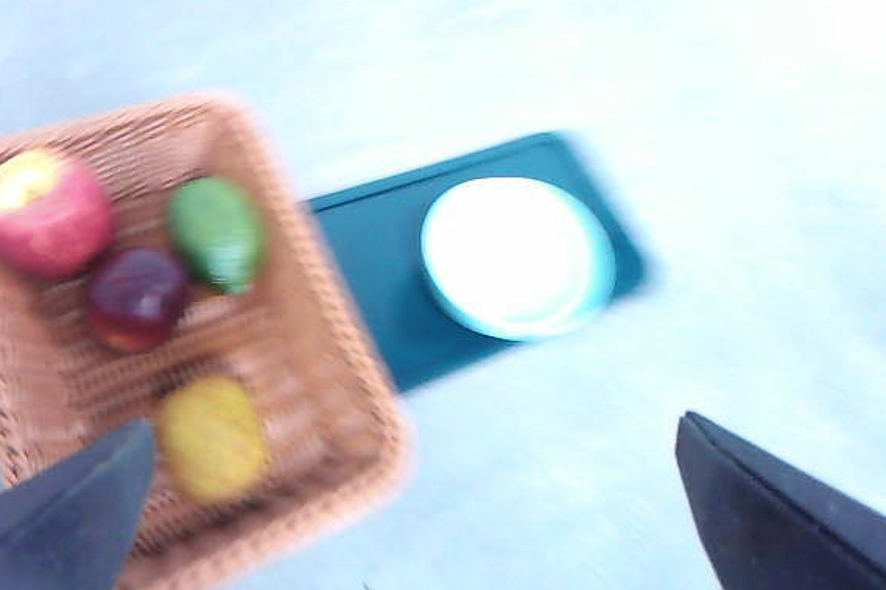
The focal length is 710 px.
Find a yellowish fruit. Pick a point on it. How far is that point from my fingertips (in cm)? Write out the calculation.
Where the fingertips would meet: pixel (423, 435), depth ≈ 12.3 cm
Yellowish fruit: pixel (212, 438), depth ≈ 38.3 cm
Ahead = object depth - fingertip depth = 38.3 - 12.3 = 26.0 cm
Right of the fingertips ≈ -11.2 cm
Down from the fingertips ≈ 6.4 cm
Total distance = sqrt(ahead^2 + right^2 + down^2) = sqrt(26.0^2 + (-11.2)^2 + 6.4^2) = 29.0 cm
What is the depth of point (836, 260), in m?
0.62
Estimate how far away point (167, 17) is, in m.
0.59
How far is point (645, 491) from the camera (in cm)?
48.2
